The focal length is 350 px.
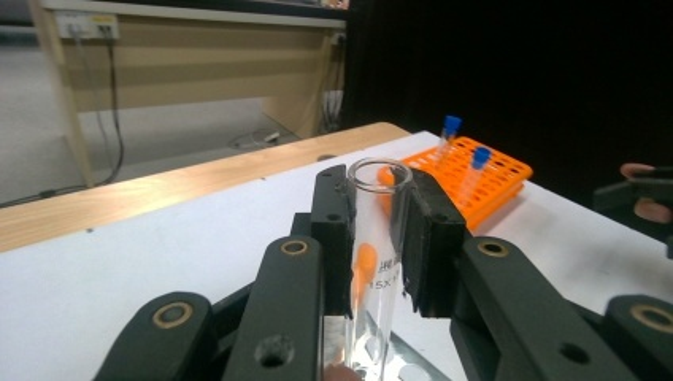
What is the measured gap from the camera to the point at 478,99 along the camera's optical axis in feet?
3.992

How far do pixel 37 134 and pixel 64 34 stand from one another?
917 mm

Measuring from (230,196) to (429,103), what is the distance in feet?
3.765

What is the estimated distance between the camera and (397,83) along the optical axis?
148.8 centimetres

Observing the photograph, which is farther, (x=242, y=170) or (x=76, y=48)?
(x=76, y=48)

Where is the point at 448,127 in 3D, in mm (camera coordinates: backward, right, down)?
(-400, 130, -73)

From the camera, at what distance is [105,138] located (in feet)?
4.593

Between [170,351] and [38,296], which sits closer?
[170,351]

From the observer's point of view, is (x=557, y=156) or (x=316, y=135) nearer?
(x=557, y=156)

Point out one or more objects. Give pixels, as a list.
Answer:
- clear uncapped tube (373, 262)

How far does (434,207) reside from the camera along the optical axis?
3.37 inches

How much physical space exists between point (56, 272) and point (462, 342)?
34.0 centimetres

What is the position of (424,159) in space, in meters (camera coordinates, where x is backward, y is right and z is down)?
(-0.488, 0.125, -0.044)

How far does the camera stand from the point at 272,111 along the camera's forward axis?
232.0 cm

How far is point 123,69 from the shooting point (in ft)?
4.285

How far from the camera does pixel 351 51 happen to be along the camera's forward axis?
149.9 centimetres

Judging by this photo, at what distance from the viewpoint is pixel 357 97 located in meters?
1.566

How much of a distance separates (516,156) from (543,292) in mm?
1235
